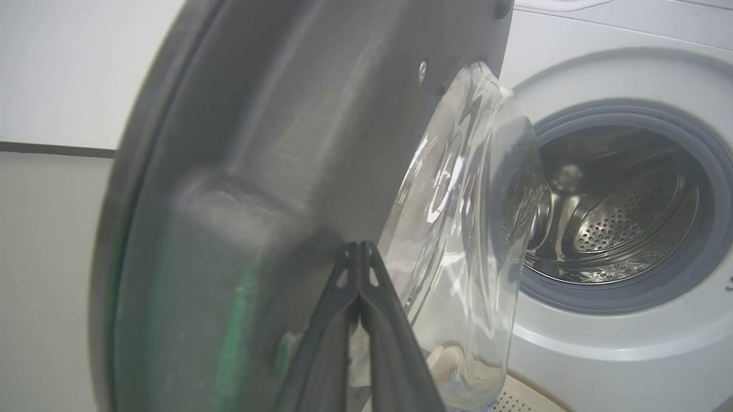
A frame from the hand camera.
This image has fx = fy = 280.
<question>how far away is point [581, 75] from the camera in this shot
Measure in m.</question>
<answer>0.351 m</answer>
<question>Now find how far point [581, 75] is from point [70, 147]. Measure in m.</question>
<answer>1.411 m</answer>
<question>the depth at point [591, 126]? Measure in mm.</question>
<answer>367 mm</answer>
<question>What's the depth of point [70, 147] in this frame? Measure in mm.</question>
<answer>927 mm</answer>
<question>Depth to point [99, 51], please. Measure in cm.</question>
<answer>78.6 cm</answer>
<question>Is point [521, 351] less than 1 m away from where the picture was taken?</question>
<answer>yes</answer>
